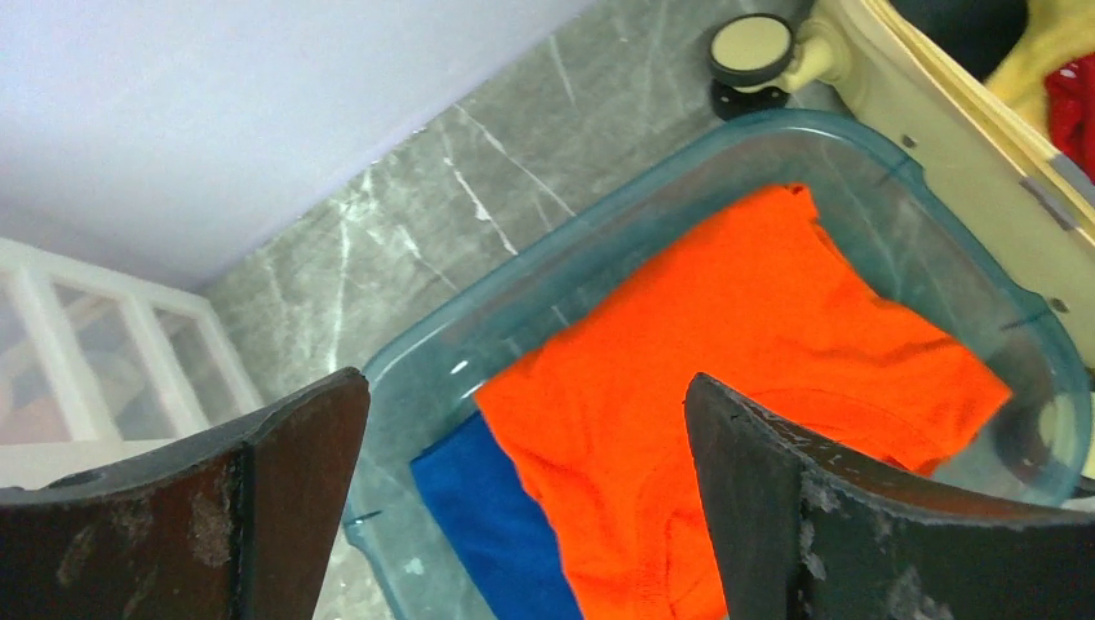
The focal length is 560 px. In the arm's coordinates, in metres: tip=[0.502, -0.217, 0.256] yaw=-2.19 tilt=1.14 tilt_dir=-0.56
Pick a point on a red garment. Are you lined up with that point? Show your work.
Red garment: at (1069, 83)
Going straight down, the gripper lands at: (581, 422)
Gap right in the picture: about 0.283 m
Gap up in the picture: about 0.188 m
Picture right, in the arm's axes = (cos(yaw), sin(yaw)) = (cos(-2.19), sin(-2.19)) = (-0.580, -0.814)
Picture up, in the arm's axes = (-sin(yaw), cos(yaw)) = (0.814, -0.580)
Move = gap right * picture right + gap up * picture up = 0.283 * (-0.580, -0.814) + 0.188 * (0.814, -0.580) = (-0.011, -0.339) m
Target = tip + move = (0.502, -0.217) + (-0.011, -0.339) = (0.491, -0.556) m
Distance to move = sqrt((-0.011)^2 + (-0.339)^2) = 0.339 m
Lined up (within 0.02 m)? 0.339 >= 0.02, so no
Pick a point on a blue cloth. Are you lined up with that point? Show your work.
Blue cloth: at (488, 516)
Going straight down, the gripper lands at: (581, 422)
Gap right in the picture: about -0.061 m
Gap up in the picture: about -0.057 m
Picture right, in the arm's axes = (cos(yaw), sin(yaw)) = (cos(-2.19), sin(-2.19)) = (-0.580, -0.814)
Picture up, in the arm's axes = (-sin(yaw), cos(yaw)) = (0.814, -0.580)
Move = gap right * picture right + gap up * picture up = -0.061 * (-0.580, -0.814) + (-0.057) * (0.814, -0.580) = (-0.011, 0.083) m
Target = tip + move = (0.502, -0.217) + (-0.011, 0.083) = (0.491, -0.134) m
Distance to move = sqrt((-0.011)^2 + 0.083^2) = 0.084 m
Lined up (within 0.02 m)? 0.084 >= 0.02, so no
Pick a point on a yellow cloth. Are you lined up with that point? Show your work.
Yellow cloth: at (1059, 38)
Going straight down, the gripper lands at: (581, 422)
Gap right in the picture: about 0.290 m
Gap up in the picture: about 0.225 m
Picture right, in the arm's axes = (cos(yaw), sin(yaw)) = (cos(-2.19), sin(-2.19)) = (-0.580, -0.814)
Picture up, in the arm's axes = (-sin(yaw), cos(yaw)) = (0.814, -0.580)
Move = gap right * picture right + gap up * picture up = 0.290 * (-0.580, -0.814) + 0.225 * (0.814, -0.580) = (0.015, -0.367) m
Target = tip + move = (0.502, -0.217) + (0.015, -0.367) = (0.517, -0.584) m
Distance to move = sqrt(0.015^2 + (-0.367)^2) = 0.367 m
Lined up (within 0.02 m)? 0.367 >= 0.02, so no
